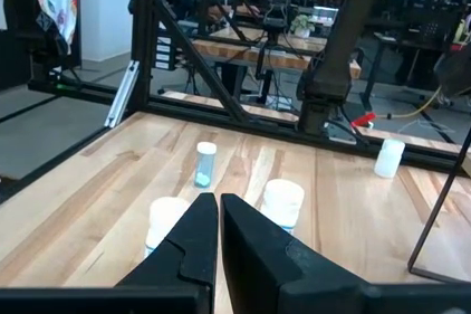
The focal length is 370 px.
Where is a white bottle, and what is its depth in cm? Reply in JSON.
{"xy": [284, 196], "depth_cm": 36.6}
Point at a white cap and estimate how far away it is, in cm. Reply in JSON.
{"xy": [207, 148], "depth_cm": 51.7}
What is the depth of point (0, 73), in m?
3.49
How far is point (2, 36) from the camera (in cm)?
342.4
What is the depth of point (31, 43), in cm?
78.0
